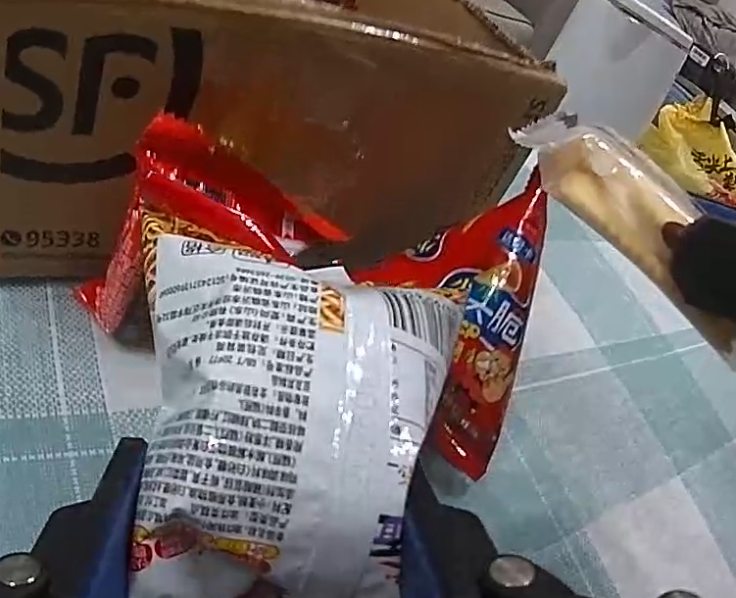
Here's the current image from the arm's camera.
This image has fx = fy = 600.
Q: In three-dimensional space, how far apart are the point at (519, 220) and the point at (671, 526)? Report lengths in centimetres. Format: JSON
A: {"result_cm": 14.9}
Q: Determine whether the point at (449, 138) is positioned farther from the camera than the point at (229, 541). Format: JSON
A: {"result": true}
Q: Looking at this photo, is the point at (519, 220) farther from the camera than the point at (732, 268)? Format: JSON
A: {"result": true}
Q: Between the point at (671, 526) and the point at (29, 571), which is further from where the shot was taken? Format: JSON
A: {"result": "point at (671, 526)"}
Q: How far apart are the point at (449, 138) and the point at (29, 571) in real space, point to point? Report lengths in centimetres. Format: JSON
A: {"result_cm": 19.2}
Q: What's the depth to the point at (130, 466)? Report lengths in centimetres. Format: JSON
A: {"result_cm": 10.0}
